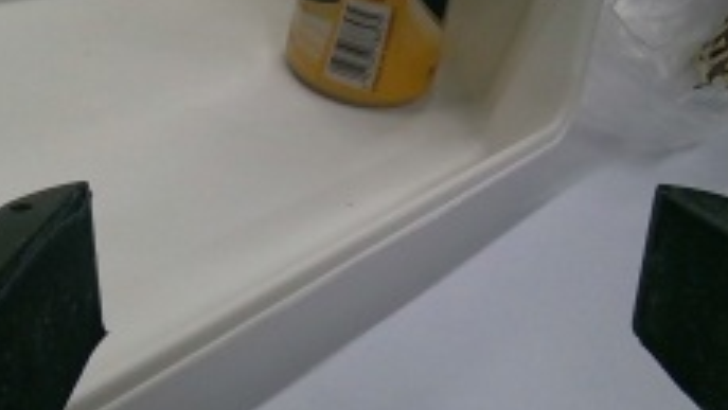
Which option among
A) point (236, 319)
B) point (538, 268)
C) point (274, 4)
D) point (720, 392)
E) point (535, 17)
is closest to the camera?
point (720, 392)

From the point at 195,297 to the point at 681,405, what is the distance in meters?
0.131

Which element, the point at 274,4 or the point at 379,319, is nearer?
the point at 379,319

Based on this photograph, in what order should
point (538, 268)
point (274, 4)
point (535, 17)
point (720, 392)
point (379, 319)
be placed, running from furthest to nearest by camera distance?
point (274, 4) > point (535, 17) > point (538, 268) > point (379, 319) > point (720, 392)

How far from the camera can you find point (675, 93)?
0.274m

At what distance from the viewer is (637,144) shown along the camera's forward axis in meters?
0.287

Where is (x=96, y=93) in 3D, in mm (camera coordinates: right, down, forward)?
(-93, -39, 233)

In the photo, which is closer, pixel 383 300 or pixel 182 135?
pixel 383 300

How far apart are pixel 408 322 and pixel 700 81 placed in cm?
17.3

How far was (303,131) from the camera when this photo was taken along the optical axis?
243mm

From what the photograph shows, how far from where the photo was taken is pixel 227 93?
0.251 meters

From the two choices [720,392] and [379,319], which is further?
[379,319]

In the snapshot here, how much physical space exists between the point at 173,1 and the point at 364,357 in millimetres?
194

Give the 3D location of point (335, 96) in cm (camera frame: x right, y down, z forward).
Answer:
(-1.2, -4.1, 26.3)

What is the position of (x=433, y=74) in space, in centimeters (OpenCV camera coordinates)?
(2.6, -5.1, 27.3)

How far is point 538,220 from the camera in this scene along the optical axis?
0.774ft

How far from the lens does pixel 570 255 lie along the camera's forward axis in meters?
0.226

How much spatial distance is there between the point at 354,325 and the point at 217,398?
4.3 centimetres

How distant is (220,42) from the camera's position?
278 millimetres

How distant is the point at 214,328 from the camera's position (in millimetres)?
137

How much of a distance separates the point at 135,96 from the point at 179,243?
75mm

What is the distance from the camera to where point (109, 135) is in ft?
0.713

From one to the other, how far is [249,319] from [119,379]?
3.0 cm
